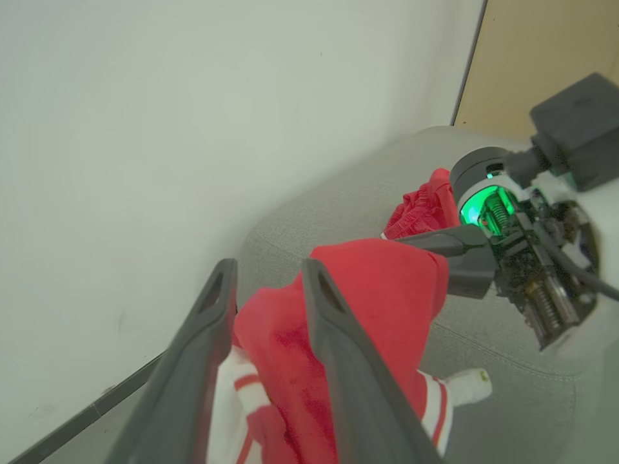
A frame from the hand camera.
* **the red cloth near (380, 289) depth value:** 130 mm
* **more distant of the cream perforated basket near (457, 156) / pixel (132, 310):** not found
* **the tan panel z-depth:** 1163 mm
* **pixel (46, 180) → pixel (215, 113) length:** 272 mm
